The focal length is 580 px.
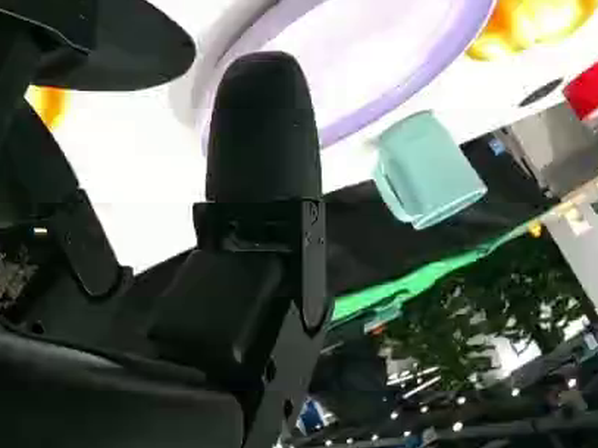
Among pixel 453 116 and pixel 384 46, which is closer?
pixel 384 46

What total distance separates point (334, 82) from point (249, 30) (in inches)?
5.14

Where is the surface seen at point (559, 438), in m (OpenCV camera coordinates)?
(2.106, 1.749, 4.731)

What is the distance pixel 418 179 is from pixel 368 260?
0.51 m

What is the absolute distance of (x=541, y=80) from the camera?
2.228 ft

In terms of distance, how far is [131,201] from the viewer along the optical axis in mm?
425

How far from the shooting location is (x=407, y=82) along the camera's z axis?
426 millimetres

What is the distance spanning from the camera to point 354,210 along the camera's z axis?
3.548 feet

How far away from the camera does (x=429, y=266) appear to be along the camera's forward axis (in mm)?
1141

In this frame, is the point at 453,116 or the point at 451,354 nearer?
the point at 453,116

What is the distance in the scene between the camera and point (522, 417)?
4893 mm

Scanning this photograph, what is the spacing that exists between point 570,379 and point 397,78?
196.97 inches

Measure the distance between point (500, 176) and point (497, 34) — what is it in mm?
922

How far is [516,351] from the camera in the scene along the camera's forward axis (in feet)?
15.03

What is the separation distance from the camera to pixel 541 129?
2019 millimetres

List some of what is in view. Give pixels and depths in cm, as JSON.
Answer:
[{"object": "plate", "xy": [370, 37], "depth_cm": 37.0}]

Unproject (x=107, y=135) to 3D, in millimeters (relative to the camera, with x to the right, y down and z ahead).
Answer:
(-107, -50, 319)
